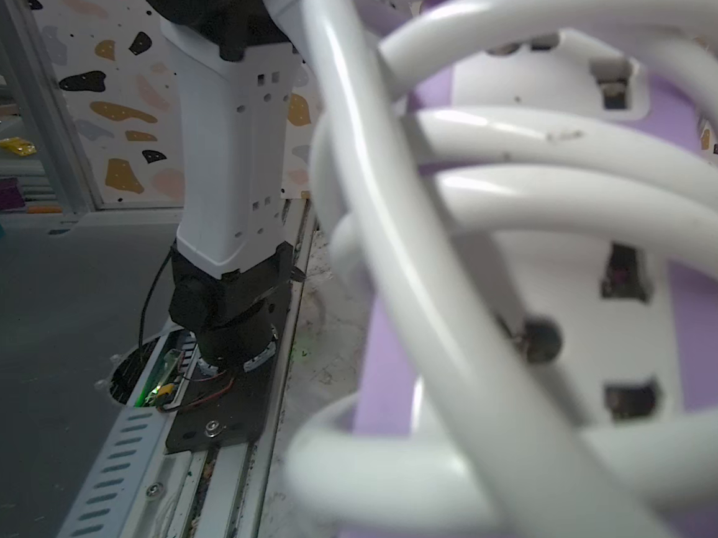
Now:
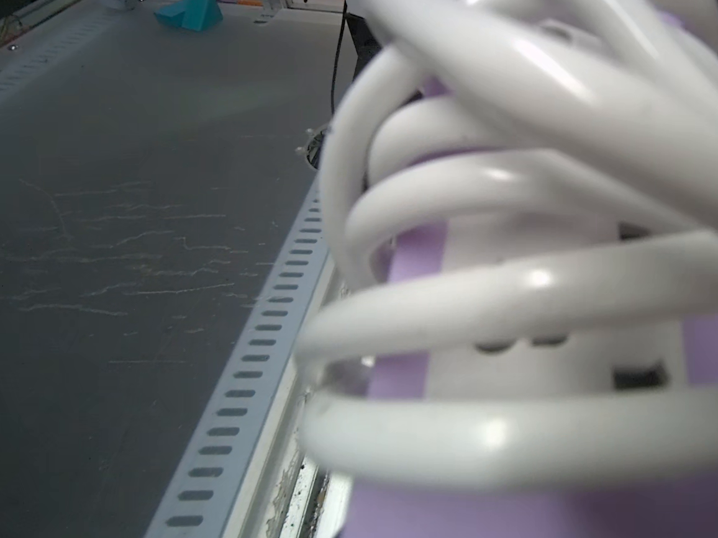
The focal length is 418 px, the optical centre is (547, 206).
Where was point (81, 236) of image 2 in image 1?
out of view
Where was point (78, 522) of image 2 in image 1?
out of view
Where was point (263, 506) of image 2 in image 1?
out of view
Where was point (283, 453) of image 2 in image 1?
out of view
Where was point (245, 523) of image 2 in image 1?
out of view
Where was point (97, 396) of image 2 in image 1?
out of view
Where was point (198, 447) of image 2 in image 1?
out of view
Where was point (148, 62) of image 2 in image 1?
out of view
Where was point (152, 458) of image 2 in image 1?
out of view
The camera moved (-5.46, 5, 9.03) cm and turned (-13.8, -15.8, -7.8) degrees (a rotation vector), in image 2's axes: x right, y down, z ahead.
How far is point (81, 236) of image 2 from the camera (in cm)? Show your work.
Match in image 1: out of view, so can't triangulate
Estimated depth ≈ 33.9 cm
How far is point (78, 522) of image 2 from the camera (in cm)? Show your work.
Match in image 1: out of view, so can't triangulate
Estimated depth ≈ 22.7 cm
